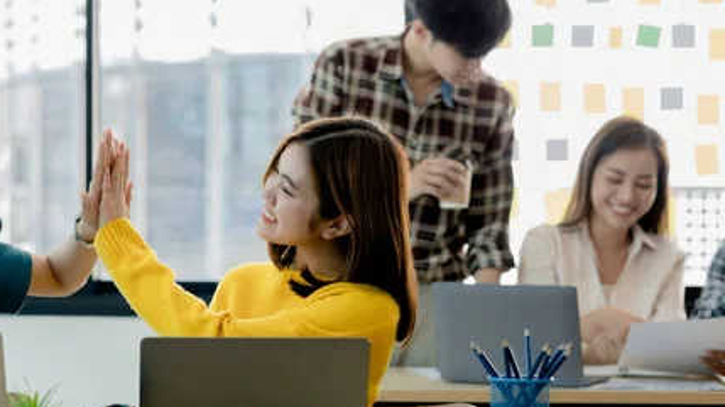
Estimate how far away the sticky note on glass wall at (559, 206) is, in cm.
443.0
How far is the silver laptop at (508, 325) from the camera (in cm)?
289.3
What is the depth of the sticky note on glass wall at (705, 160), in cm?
439.8
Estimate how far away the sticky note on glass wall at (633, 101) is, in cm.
442.2
